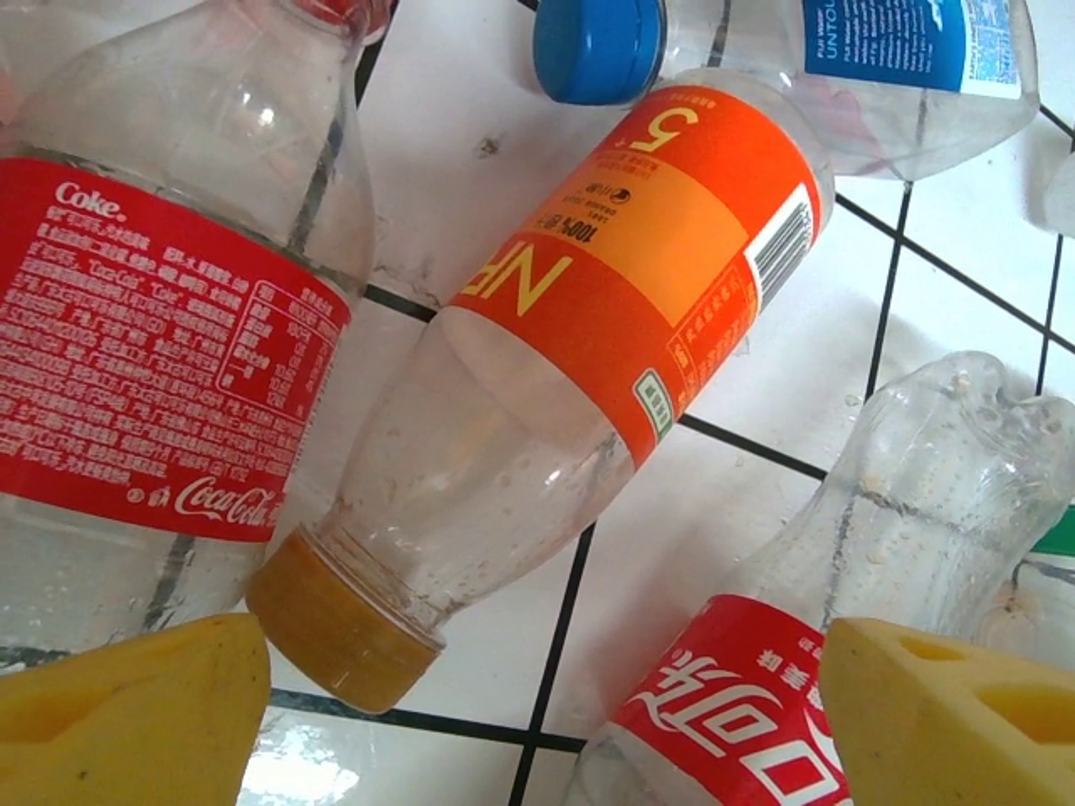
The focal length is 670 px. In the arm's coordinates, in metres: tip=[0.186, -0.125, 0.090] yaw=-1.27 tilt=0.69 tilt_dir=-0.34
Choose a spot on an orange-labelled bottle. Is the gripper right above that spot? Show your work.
Orange-labelled bottle: pixel (622, 252)
Where the gripper would land: (449, 593)
Error right in the picture ≈ 0.030 m
Error up in the picture ≈ 0.068 m
Picture right, in the arm's axes = (cos(yaw), sin(yaw)) = (cos(-1.27), sin(-1.27)) = (0.296, -0.955)
Picture up, in the arm's axes = (-sin(yaw), cos(yaw)) = (0.955, 0.296)
Move = error right × picture right + error up × picture up = 0.030 × (0.296, -0.955) + 0.068 × (0.955, 0.296) = (0.074, -0.009) m
New position = tip + move = (0.186, -0.125) + (0.074, -0.009) = (0.260, -0.134) m
Length of the move = √(0.074² + (-0.009)²) = 0.075 m
Lined up (within 0.02 m)? 0.075 ≥ 0.02, so no
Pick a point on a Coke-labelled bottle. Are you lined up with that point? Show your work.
Coke-labelled bottle: pixel (160, 336)
Where the gripper would land: (449, 593)
Error right in the picture ≈ -0.051 m
Error up in the picture ≈ 0.044 m
Picture right, in the arm's axes = (cos(yaw), sin(yaw)) = (cos(-1.27), sin(-1.27)) = (0.296, -0.955)
Picture up, in the arm's axes = (-sin(yaw), cos(yaw)) = (0.955, 0.296)
Move = error right × picture right + error up × picture up = -0.051 × (0.296, -0.955) + 0.044 × (0.955, 0.296) = (0.027, 0.062) m
New position = tip + move = (0.186, -0.125) + (0.027, 0.062) = (0.213, -0.063) m
Length of the move = √(0.027² + 0.062²) = 0.068 m
Lined up (within 0.02 m)? 0.068 ≥ 0.02, so no
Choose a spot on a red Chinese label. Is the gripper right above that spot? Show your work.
Red Chinese label: pixel (790, 706)
Where the gripper would land: (449, 593)
Error right in the picture ≈ 0.077 m
Error up in the picture ≈ -0.030 m
Picture right, in the arm's axes = (cos(yaw), sin(yaw)) = (cos(-1.27), sin(-1.27)) = (0.296, -0.955)
Picture up, in the arm's axes = (-sin(yaw), cos(yaw)) = (0.955, 0.296)
Move = error right × picture right + error up × picture up = 0.077 × (0.296, -0.955) + (-0.030) × (0.955, 0.296) = (-0.006, -0.082) m
New position = tip + move = (0.186, -0.125) + (-0.006, -0.082) = (0.180, -0.207) m
Length of the move = √((-0.006)² + (-0.082)²) = 0.082 m
Lined up (within 0.02 m)? 0.082 ≥ 0.02, so no
